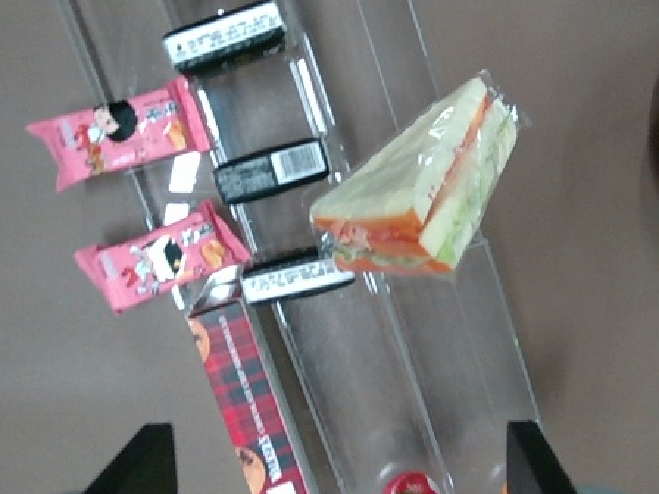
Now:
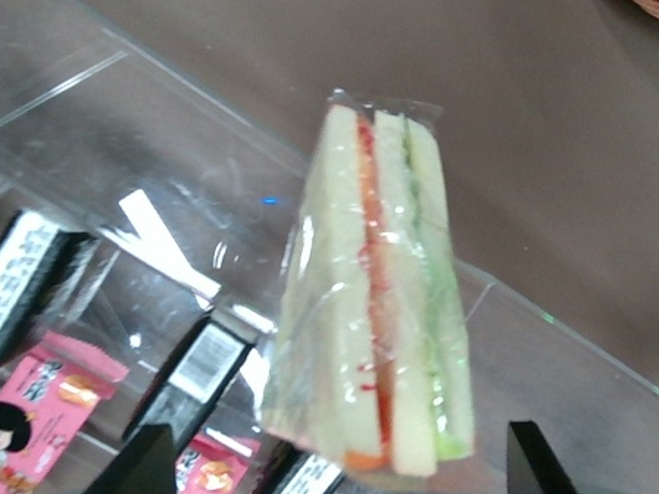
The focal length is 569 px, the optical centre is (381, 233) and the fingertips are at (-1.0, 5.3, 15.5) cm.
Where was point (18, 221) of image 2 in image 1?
[263, 4]
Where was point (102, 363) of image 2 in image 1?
[198, 129]
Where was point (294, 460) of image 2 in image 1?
[298, 259]
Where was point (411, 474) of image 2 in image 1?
[424, 248]
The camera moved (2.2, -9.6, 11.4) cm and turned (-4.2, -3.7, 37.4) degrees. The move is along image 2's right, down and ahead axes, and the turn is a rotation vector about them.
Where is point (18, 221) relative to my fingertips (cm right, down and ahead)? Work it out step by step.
Match in image 1: (263, 4)
Lens distortion: small
Without the rotation = (263, 4) rotated by (4.2, 3.7, -37.4) degrees = (168, 72)
Disparity in x = 168 - 18 = 150 px
Pixels from centre = 168 - 381 = -213 px
Depth = (focal length * move right - pixels from centre * move ahead) / disparity = (569 * 2.2 - (-213) * 11.4) / 150 = (1251.8 - (-2428.2)) / 150 = 3680 / 150 = 24.5 cm
Right of the camera ~ -15.8 cm
Down from the camera ~ -0.5 cm
Offset = (right, down, depth) - fingertips = (-15.8, -0.5, 24.5) - (-1.0, 5.3, 15.5) = (-14.8, -5.8, 9.0) cm
If I closed now, would that point be between the fingertips? no
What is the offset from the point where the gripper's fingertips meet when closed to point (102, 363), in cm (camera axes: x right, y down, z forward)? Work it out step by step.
Match in image 1: (198, 129)
Lens distortion: small
Without the rotation = (198, 129) rotated by (4.2, 3.7, -37.4) degrees = (196, 211)
Disparity in y = 211 - 363 = -152 px
Pixels from centre = 211 - 233 = -22 px
Depth = (focal length * move down - pixels from centre * move ahead) / disparity = (569 * (-9.6) - (-22) * 11.4) / (-152) = (-5462.4 - (-250.8)) / (-152) = -5211.6 / (-152) = 34.3 cm
Right of the camera ~ -17.0 cm
Down from the camera ~ 8.0 cm
Offset = (right, down, depth) - fingertips = (-17.0, 8.0, 34.3) - (-1.0, 5.3, 15.5) = (-16.0, 2.7, 18.8) cm
If I closed now, would that point be between the fingertips? no
